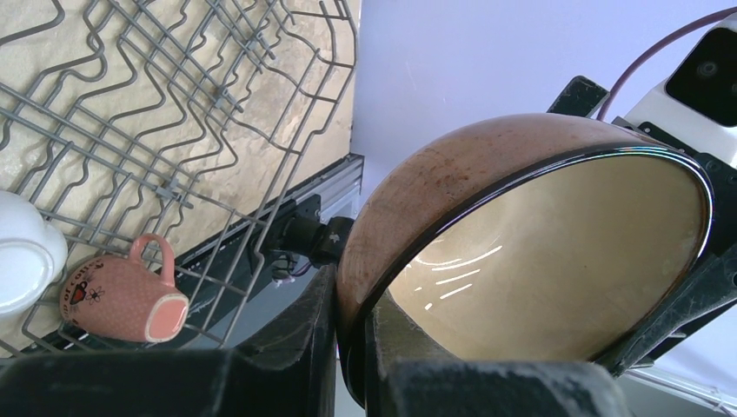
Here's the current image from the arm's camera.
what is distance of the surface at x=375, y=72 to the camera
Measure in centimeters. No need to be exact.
Roughly 78 cm.
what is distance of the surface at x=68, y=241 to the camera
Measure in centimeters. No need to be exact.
Roughly 32 cm.
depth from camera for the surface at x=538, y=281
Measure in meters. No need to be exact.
Roughly 0.17 m.
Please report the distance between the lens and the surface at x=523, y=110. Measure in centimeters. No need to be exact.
Roughly 69 cm.
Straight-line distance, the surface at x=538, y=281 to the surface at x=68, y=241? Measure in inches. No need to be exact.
Roughly 15 in.
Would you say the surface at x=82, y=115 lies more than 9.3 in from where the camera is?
Yes.
